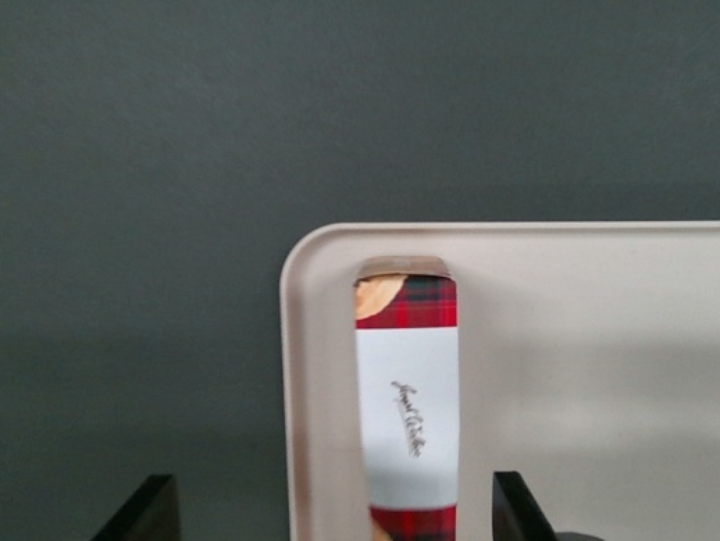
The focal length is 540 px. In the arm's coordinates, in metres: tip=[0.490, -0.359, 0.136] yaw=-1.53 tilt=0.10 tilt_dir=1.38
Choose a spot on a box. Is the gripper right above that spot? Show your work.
Box: at (406, 433)
Going straight down, the gripper lands at: (370, 366)
Error right in the picture ~ 0.021 m
Error up in the picture ~ -0.003 m
Picture right, in the arm's axes = (cos(yaw), sin(yaw)) = (cos(-1.53), sin(-1.53)) = (0.041, -0.999)
Picture up, in the arm's axes = (-sin(yaw), cos(yaw)) = (0.999, 0.041)
Move = error right * picture right + error up * picture up = 0.021 * (0.041, -0.999) + (-0.003) * (0.999, 0.041) = (-0.002, -0.021) m
Goal = tip + move = (0.490, -0.359) + (-0.002, -0.021) = (0.488, -0.380) m
Distance to move = sqrt((-0.002)**2 + (-0.021)**2) = 0.021 m
Lined up (within 0.02 m)? 0.021 >= 0.02, so no
